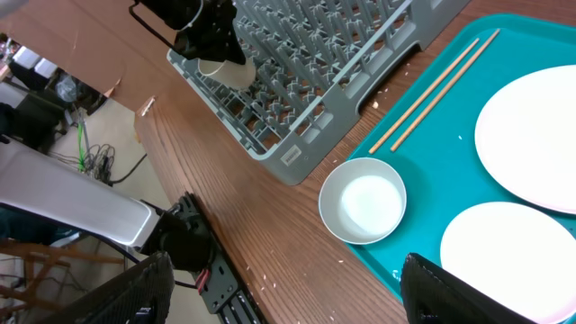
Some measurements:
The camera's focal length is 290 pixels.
Is the teal tray at 451,184 at a distance of more than 10 inches from the gripper's fingertips, in a straight line?
Yes.
which way from the large white plate at 526,120 are the jaws in the image, right or left?
left
